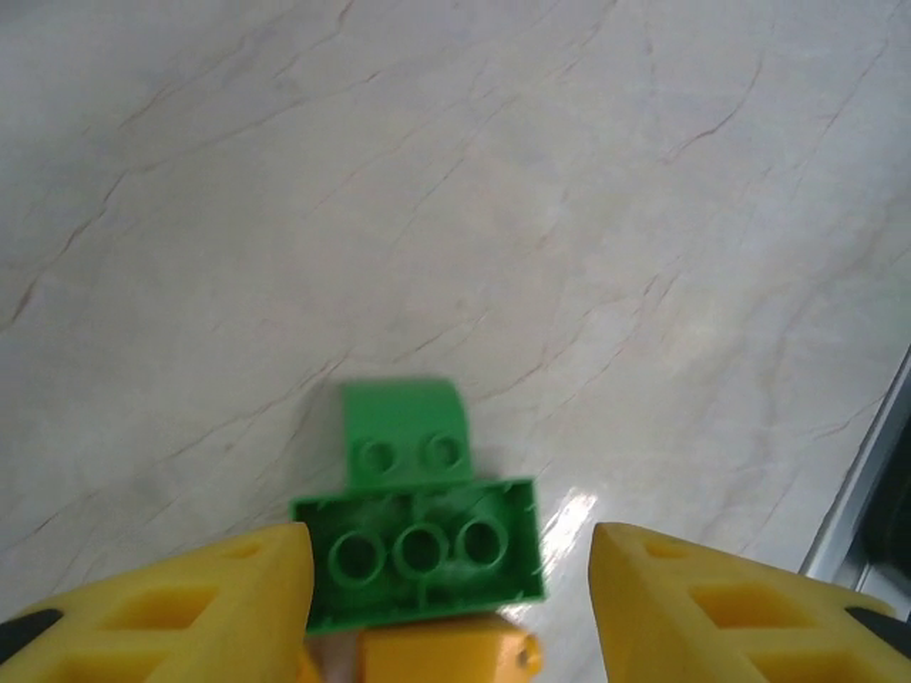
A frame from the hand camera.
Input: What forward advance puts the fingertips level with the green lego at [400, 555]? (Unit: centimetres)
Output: About 3.3 centimetres
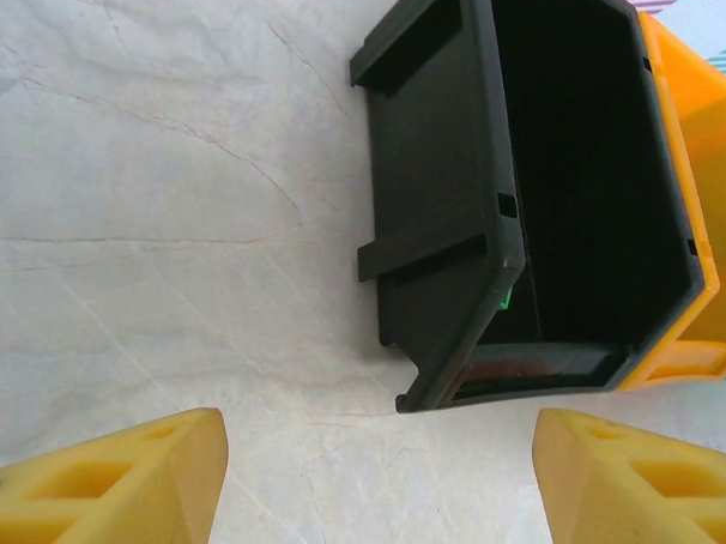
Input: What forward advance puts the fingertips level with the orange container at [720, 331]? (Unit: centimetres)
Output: About 16.2 centimetres
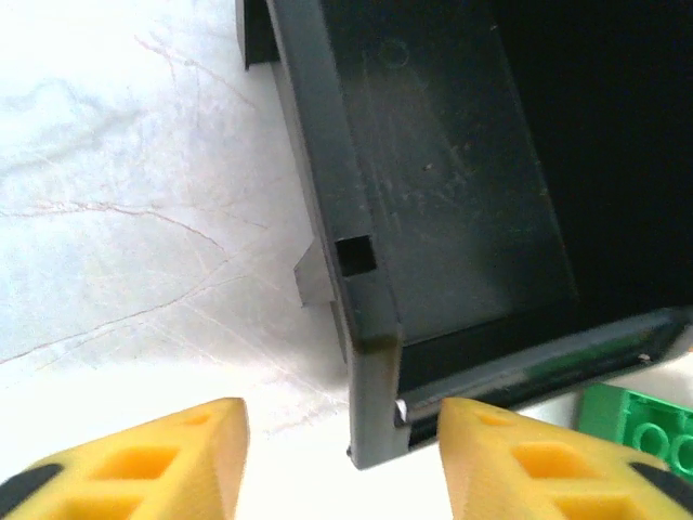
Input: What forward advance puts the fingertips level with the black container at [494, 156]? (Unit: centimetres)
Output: About 10.8 centimetres
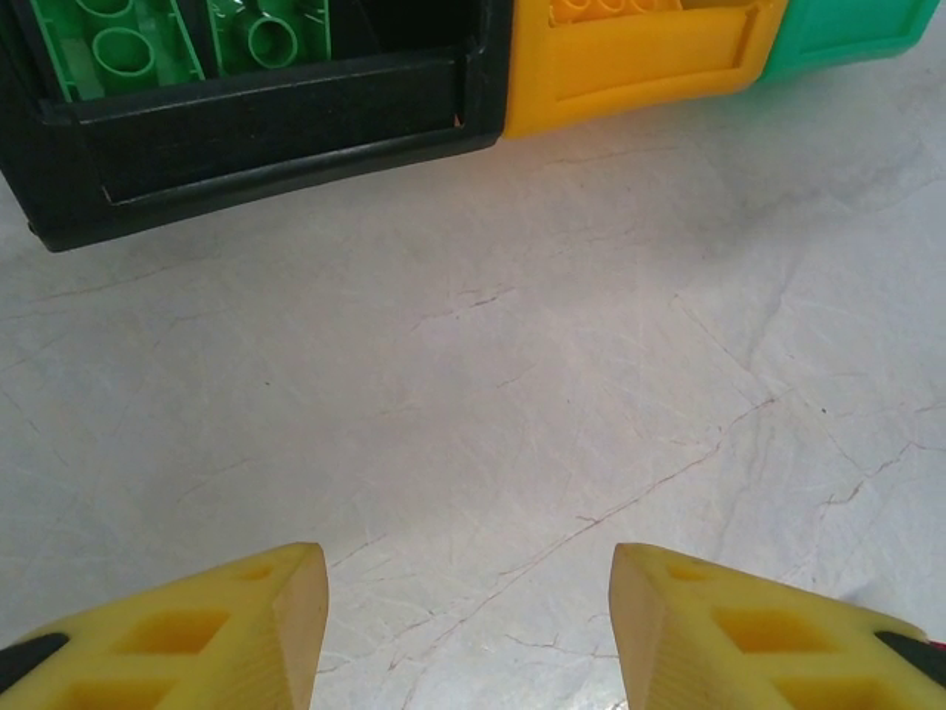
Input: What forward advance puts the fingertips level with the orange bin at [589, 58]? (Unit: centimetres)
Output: About 12.7 centimetres
